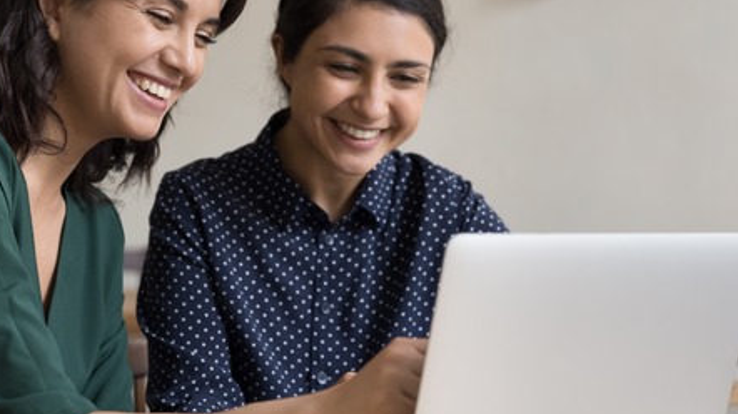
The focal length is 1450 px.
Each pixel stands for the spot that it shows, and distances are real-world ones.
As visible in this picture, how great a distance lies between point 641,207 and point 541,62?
1.56ft

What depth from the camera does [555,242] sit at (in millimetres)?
996

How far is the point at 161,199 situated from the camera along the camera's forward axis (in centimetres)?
178

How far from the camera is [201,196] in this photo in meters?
1.77

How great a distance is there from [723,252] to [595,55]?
284cm

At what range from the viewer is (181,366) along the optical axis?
5.42 ft

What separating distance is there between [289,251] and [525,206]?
225cm

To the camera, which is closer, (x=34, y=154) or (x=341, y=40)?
(x=34, y=154)

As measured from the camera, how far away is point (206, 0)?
1.49 m

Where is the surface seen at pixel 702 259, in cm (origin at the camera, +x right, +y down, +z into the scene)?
(25, 4, 109)

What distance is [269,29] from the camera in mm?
4190

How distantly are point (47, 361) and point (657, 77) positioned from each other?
296 centimetres

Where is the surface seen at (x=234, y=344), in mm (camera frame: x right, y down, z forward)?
(-162, 166, 1736)

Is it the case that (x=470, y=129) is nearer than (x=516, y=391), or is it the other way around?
(x=516, y=391)

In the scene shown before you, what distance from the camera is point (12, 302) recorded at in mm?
1079

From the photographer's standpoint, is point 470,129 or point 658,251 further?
point 470,129

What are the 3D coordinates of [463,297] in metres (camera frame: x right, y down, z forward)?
(0.06, 0.06, 0.96)

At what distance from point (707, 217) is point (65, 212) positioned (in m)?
2.57

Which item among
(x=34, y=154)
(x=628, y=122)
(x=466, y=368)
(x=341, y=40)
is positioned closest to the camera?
(x=466, y=368)

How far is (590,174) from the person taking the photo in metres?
3.91

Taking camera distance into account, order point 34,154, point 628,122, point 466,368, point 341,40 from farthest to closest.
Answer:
point 628,122, point 341,40, point 34,154, point 466,368

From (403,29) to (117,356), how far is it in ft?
1.87

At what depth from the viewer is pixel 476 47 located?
400 centimetres
